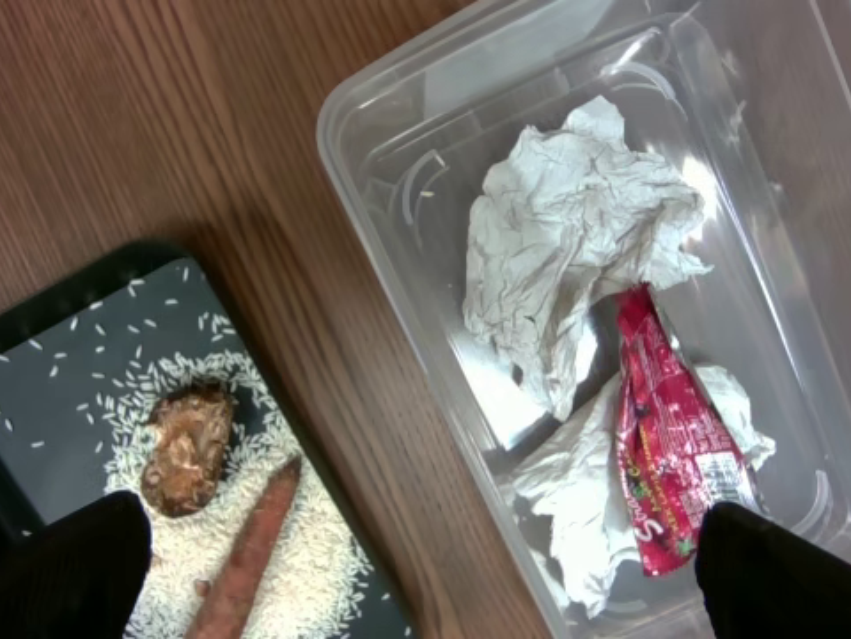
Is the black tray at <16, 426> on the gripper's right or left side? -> Left!
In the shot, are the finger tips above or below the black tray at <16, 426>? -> The finger tips appear below the black tray at <16, 426> in the shot.
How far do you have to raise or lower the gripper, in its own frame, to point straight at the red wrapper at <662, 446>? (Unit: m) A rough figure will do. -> You'd move 0.10 m down.
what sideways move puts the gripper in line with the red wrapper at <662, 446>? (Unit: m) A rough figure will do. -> About 0.11 m to the right, I think.
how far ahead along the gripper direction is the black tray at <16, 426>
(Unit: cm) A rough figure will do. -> Looks like 17 cm.
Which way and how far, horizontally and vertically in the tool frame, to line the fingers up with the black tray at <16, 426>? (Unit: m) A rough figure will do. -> In the gripper's own frame, pointing the fingers straight at the black tray at <16, 426> calls for a shift of 0.21 m to the left and 0.11 m down.
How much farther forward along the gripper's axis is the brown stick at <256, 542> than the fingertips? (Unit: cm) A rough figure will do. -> 14 cm more.
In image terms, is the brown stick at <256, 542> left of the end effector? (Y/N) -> Y
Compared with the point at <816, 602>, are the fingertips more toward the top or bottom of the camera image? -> The fingertips are nearer the top of the camera image than the point at <816, 602>.
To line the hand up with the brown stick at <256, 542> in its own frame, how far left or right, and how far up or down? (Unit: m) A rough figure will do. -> Go 0.09 m to the left and 0.16 m down.
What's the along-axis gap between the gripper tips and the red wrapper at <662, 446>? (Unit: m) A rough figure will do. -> That'd be 0.15 m.
